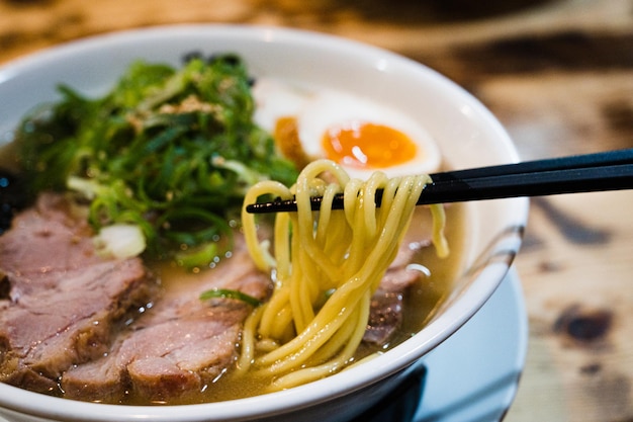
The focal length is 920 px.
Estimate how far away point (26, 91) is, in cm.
35.4
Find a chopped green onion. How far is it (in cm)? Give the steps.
Position in the image: (230, 296)
Opposite edges: (202, 292), (260, 301)
Size in the image = sqrt((260 - 202)^2 + (301 - 292)^2) = 59 px
Actual size ≈ 1.8 cm
Depth = focal length * actual size / size in the image = 920 * 1.8 / 59 = 28.1 cm
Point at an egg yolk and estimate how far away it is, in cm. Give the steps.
Position in the image: (367, 146)
Opposite edges: (322, 142), (416, 149)
Size in the image = sqrt((416 - 322)^2 + (149 - 142)^2) = 94 px
Actual size ≈ 3.5 cm
Depth = focal length * actual size / size in the image = 920 * 3.5 / 94 = 34.3 cm
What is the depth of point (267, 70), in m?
0.374
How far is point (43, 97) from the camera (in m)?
0.359
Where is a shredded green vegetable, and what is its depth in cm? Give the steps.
Position in the image: (158, 152)
Opposite edges: (18, 150), (293, 166)
Size in the image = sqrt((293 - 18)^2 + (166 - 150)^2) = 275 px
Actual size ≈ 10.1 cm
Depth = focal length * actual size / size in the image = 920 * 10.1 / 275 = 33.8 cm
